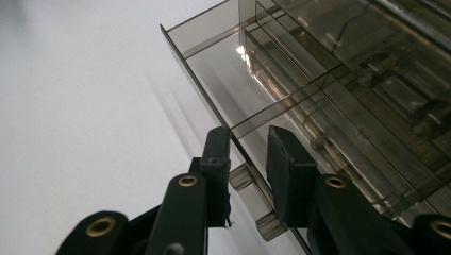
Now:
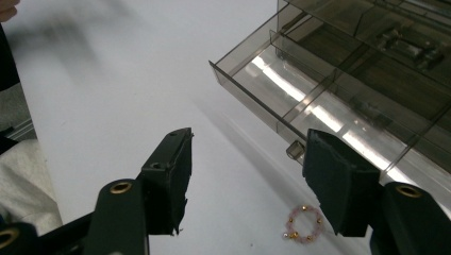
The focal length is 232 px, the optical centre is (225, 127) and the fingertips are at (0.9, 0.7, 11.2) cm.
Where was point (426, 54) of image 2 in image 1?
[429, 112]
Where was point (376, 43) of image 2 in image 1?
[357, 72]
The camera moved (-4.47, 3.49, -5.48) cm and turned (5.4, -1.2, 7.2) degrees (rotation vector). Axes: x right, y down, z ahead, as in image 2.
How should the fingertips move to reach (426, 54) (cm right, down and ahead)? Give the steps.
Match in image 1: (429, 112)
Lens distortion: small
Without the rotation = (429, 112) rotated by (-5.4, 1.2, -7.2) degrees = (434, 108)
Shift in y = 108 - 54 = 54 px
Pixels from centre = 108 - 127 = -19 px
Depth = (focal length * move down - pixels from centre * move ahead) / shift = (232 * 3.49 - (-19) * (-5.48)) / 54 = (809.68 - 104.12) / 54 = 705.56 / 54 = 13.1 cm
Right of the camera ~ 11.5 cm
Down from the camera ~ -4.2 cm
From the fingertips = (right, down, depth) - fingertips = (11.5, -4.2, 13.1) - (0.9, 0.7, 11.2) = (10.6, -4.9, 1.9) cm
Would closing now pinch that exact spot? no
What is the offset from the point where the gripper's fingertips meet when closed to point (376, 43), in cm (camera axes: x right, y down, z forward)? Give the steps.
Match in image 1: (357, 72)
Lens distortion: small
Without the rotation = (357, 72) rotated by (-5.4, 1.2, -7.2) degrees = (354, 78)
Shift in y = 78 - 43 = 35 px
Pixels from centre = 78 - 127 = -49 px
Depth = (focal length * move down - pixels from centre * move ahead) / shift = (232 * 3.49 - (-49) * (-5.48)) / 35 = (809.68 - 268.52) / 35 = 541.16 / 35 = 15.5 cm
Right of the camera = (x - centre x) * depth / focal length = (376 - 225) * 15.5 / 232 = 10.1 cm
Down from the camera = (y - centre y) * depth / focal length = (43 - 127) * 15.5 / 232 = -5.6 cm
From the fingertips = (right, down, depth) - fingertips = (10.1, -5.6, 15.5) - (0.9, 0.7, 11.2) = (9.2, -6.3, 4.3) cm
Would closing now pinch that exact spot? no
